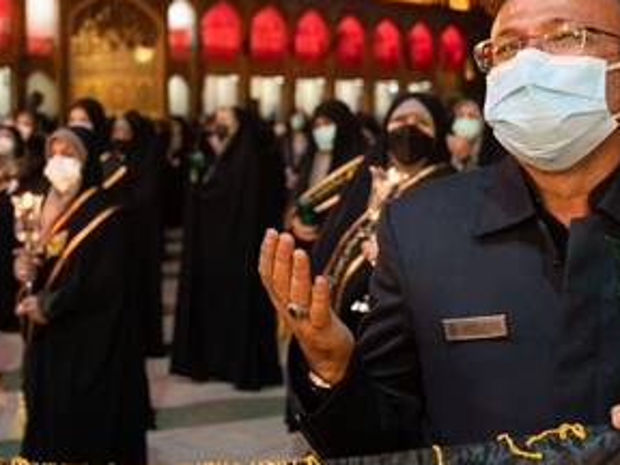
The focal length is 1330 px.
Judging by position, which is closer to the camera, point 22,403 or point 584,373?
point 584,373

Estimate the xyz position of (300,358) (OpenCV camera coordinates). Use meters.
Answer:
(-0.02, 0.21, 2.26)

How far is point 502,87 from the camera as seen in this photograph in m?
2.18

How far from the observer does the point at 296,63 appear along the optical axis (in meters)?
45.9

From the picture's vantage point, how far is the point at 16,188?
8339 mm

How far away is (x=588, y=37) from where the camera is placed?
220 centimetres

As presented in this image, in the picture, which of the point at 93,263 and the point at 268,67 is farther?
the point at 268,67

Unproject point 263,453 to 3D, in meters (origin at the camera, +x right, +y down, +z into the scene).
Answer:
(-0.24, 1.11, 6.85)

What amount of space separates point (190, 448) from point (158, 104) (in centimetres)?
3337

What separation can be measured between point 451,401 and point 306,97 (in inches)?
1760

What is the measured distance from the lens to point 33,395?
5650 mm

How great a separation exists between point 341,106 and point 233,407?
2.30 meters

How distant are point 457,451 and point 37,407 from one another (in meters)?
4.00

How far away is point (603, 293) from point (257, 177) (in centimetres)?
757

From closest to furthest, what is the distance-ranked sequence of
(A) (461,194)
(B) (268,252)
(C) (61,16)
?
(B) (268,252), (A) (461,194), (C) (61,16)

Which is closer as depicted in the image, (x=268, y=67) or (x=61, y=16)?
(x=61, y=16)

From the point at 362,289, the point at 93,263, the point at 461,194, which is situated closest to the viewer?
the point at 461,194

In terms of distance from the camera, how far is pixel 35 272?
5432 mm

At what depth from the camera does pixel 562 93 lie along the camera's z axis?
2166 mm

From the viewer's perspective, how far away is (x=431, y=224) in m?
2.23

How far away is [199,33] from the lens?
41.2m

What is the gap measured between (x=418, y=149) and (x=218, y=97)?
3847cm

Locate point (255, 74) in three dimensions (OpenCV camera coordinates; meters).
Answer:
(-1.85, -5.33, 44.63)
